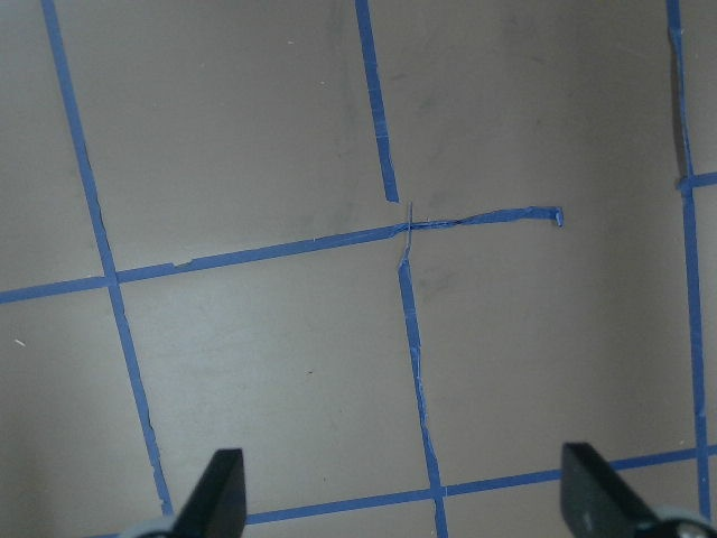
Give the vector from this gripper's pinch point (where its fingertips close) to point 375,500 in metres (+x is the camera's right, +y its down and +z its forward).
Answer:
(0.002, 0.151, 0.313)

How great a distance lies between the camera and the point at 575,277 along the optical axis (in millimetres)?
437

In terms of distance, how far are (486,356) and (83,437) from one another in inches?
14.42

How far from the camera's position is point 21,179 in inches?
16.88

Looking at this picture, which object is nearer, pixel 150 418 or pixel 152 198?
pixel 152 198

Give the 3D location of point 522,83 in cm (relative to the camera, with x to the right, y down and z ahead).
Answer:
(12.9, -14.9, 41.2)

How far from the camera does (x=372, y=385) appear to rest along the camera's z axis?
17.92 inches

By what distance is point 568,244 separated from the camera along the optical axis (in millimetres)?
433

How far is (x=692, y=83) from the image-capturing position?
41.0cm

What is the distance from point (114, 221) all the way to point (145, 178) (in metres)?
0.045

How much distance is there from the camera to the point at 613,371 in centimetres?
45.1

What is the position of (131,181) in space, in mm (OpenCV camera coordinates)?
(-188, -74, 428)

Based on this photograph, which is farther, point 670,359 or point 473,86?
point 670,359

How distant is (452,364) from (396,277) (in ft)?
0.300

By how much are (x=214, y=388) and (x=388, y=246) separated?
197 mm

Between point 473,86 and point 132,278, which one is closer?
point 473,86

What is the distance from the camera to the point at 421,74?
0.412 m

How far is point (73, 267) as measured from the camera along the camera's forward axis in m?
0.440

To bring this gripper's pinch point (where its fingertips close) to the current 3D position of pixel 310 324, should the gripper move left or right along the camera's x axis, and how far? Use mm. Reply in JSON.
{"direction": "left", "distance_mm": 54}

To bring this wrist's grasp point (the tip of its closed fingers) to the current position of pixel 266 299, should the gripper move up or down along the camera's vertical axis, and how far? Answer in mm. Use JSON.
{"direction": "up", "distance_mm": 33}

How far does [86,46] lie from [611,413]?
534 millimetres

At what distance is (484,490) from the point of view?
470 mm

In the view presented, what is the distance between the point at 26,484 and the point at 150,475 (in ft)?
0.383

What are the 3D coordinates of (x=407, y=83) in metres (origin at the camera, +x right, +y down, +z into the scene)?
(0.037, -0.149, 0.413)

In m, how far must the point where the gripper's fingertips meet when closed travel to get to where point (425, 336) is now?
0.290
